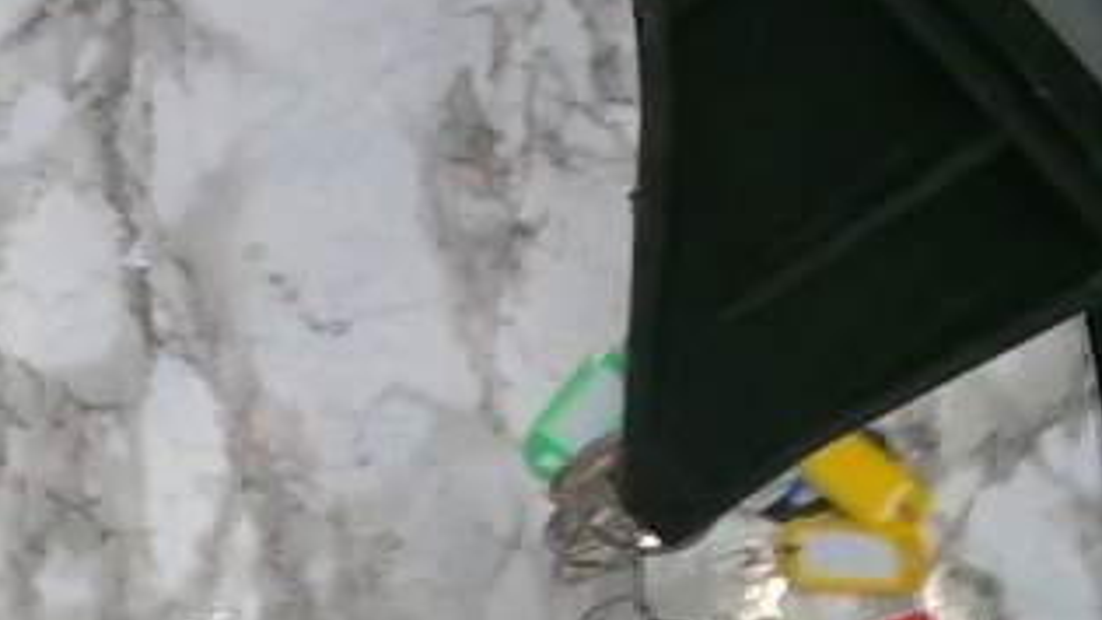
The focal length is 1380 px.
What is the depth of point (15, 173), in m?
0.439
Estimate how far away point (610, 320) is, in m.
0.437
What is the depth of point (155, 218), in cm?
43.7
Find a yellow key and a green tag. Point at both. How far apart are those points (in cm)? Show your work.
Yellow key: at (823, 551), depth ≈ 41.1 cm
Green tag: at (589, 404), depth ≈ 42.3 cm
Difference across the image ≈ 8.2 cm
Depth difference = 42.3 - 41.1 = 1.2 cm
Distance = √(difference across the image² + depth difference²) = √(8.2² + 1.2²) = 8.3 cm
